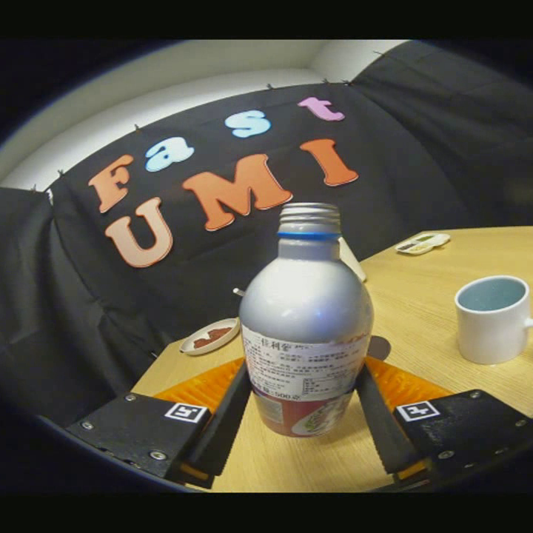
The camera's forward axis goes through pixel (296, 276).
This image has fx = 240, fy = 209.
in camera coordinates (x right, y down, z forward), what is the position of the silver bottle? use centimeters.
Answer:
0.4, 1.8, 8.9
